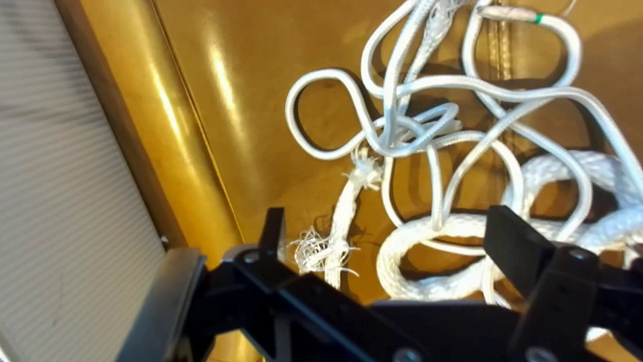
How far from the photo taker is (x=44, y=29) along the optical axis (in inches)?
11.40

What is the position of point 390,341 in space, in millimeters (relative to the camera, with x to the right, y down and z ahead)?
(14, 32, 74)

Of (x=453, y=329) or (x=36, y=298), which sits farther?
(x=36, y=298)

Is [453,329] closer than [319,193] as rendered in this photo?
Yes

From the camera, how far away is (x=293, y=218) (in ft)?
1.026

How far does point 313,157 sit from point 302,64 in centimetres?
6.9

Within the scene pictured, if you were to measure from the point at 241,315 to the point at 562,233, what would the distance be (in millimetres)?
222

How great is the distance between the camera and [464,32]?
8.68 inches

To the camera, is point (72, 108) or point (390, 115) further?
point (72, 108)

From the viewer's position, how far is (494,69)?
8.78 inches

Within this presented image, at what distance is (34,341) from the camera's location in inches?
10.04

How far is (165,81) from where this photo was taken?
293 millimetres

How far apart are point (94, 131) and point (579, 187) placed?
1.224 feet

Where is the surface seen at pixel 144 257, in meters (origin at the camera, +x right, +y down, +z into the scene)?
(-0.172, 0.074, 0.360)

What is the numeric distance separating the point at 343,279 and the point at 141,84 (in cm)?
23.5

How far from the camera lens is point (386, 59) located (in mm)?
240

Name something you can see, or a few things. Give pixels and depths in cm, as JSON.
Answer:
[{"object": "white bin", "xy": [65, 176], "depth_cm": 29.2}]

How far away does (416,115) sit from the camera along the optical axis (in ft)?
0.817
